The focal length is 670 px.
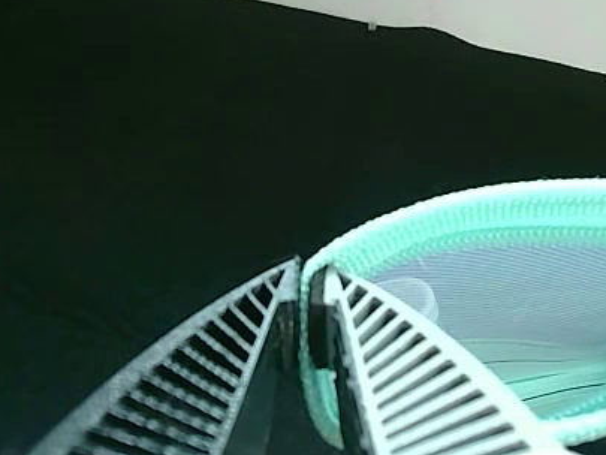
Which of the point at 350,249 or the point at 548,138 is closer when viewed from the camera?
the point at 350,249

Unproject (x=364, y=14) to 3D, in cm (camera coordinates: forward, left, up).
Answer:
(52.3, -4.8, 16.8)

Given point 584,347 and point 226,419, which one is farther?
point 584,347

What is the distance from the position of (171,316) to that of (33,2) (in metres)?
0.292

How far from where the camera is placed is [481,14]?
1.580 feet

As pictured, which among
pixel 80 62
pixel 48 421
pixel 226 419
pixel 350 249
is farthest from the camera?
pixel 80 62

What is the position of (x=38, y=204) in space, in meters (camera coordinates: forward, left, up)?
(0.385, 0.143, 0.013)

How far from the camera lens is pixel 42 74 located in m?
0.453

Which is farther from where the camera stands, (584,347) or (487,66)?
(487,66)

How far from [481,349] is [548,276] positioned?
2.7 centimetres

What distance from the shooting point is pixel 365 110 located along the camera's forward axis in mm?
433

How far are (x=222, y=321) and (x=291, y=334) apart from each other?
0.056 ft

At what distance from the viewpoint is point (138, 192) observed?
0.391m

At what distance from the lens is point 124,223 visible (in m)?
0.378

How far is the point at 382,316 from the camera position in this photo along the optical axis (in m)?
0.118

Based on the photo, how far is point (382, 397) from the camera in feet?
0.332

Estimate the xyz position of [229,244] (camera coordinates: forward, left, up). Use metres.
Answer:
(0.369, 0.039, -0.009)

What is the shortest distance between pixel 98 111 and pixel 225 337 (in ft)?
1.140

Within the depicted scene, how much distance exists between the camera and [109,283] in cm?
35.5

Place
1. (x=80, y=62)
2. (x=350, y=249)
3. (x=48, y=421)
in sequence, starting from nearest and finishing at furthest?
(x=350, y=249) < (x=48, y=421) < (x=80, y=62)

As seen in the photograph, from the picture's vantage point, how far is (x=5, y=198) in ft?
1.270

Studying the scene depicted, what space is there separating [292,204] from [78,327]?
0.412ft
